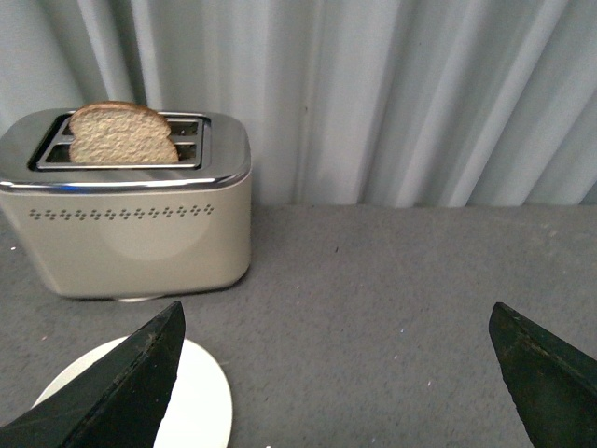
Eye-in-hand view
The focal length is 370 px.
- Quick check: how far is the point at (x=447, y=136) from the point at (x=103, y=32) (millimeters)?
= 514
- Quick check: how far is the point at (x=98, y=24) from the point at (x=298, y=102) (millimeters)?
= 273
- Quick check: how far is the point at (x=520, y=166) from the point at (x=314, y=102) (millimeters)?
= 383
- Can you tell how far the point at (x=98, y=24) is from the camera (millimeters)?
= 429
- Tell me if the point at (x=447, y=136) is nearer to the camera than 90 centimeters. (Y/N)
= Y
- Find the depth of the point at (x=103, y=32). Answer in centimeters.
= 43.7
